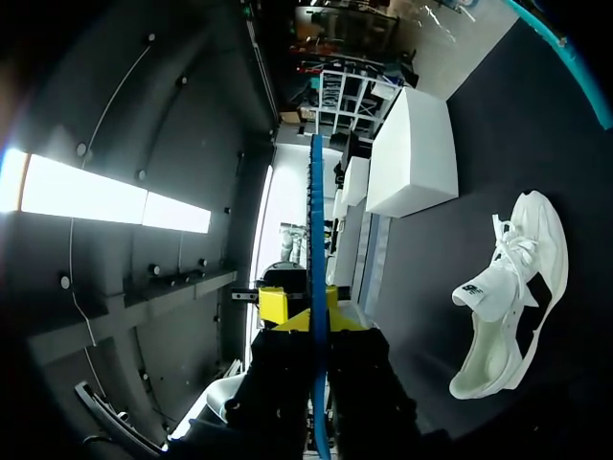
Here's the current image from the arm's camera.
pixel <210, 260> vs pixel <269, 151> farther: pixel <269, 151>
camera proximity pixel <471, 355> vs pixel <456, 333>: pixel <471, 355>
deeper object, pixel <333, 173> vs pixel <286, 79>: pixel <333, 173>
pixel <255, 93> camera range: 3.37m
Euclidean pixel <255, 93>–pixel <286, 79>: 1.28m
